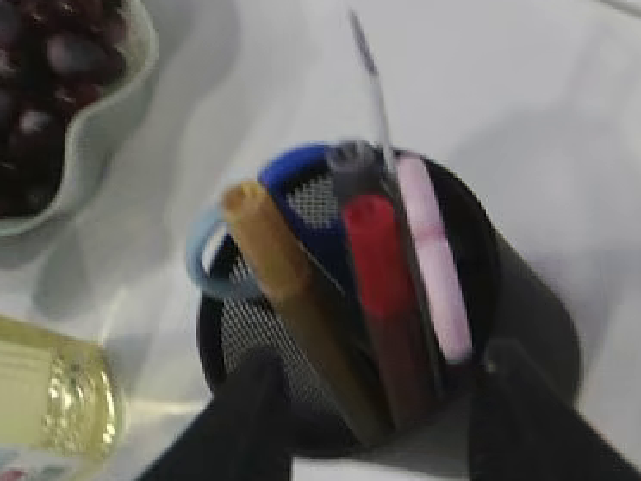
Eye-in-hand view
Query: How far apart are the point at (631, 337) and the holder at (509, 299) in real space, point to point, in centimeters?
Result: About 9.1 centimeters apart.
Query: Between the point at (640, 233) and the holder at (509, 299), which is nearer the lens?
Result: The holder at (509, 299) is in front.
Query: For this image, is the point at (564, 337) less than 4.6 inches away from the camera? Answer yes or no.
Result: No
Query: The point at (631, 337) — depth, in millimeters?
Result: The depth is 272 millimeters.
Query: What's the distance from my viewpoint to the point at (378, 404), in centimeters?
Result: About 21.1 centimeters from the camera.
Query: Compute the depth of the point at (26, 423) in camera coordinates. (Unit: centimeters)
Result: The depth is 31.7 centimeters.
